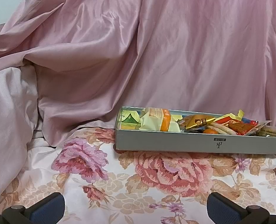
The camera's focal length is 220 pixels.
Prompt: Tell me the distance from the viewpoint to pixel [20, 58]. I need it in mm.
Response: 363 mm

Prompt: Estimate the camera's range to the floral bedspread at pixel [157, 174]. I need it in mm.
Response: 388 mm

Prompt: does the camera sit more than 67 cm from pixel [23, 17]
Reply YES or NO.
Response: NO

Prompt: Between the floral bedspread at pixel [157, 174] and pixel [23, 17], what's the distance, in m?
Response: 0.496 m

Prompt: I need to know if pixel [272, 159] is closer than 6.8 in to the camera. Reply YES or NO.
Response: NO

